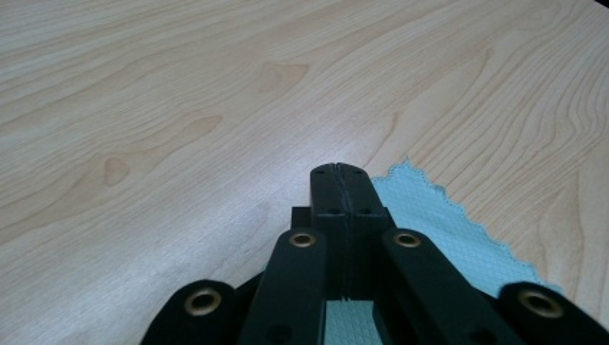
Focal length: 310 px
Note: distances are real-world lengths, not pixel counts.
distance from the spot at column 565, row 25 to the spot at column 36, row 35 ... 39.6 cm
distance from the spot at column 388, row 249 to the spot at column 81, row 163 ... 14.9 cm
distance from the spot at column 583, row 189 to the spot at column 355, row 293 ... 17.8 cm
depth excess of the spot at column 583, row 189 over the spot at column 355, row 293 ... 9.6 cm
